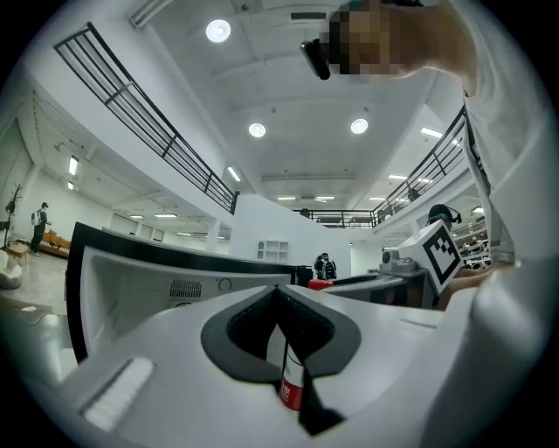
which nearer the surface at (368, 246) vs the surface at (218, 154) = The surface at (218, 154).
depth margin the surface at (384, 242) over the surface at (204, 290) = 16.8 ft.
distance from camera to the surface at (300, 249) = 13.1 ft.
